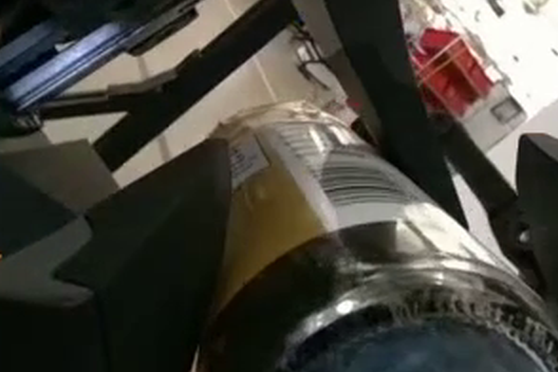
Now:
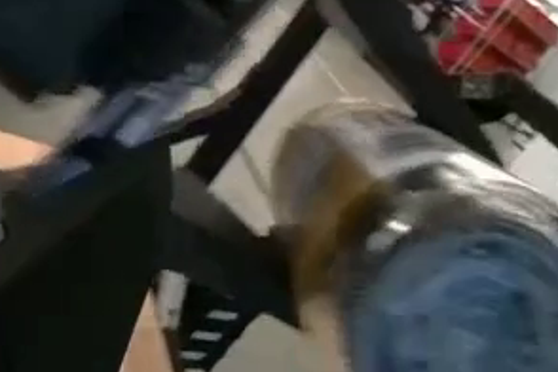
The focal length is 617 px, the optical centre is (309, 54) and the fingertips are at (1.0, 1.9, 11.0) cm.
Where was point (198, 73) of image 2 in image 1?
[131, 35]
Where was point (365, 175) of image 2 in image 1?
[309, 219]
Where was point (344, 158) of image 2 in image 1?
[286, 183]
